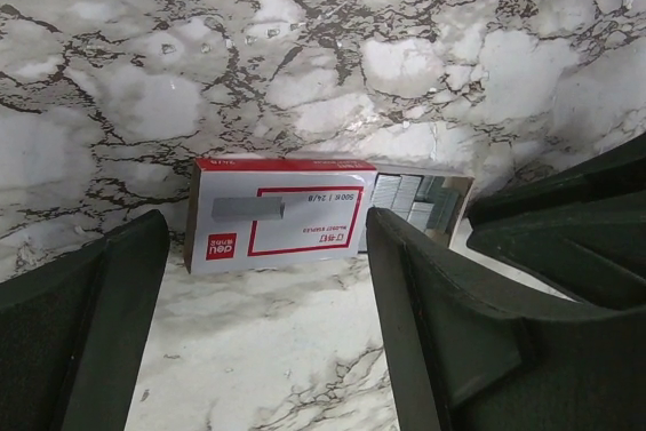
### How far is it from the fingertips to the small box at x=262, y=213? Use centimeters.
0.6 centimeters

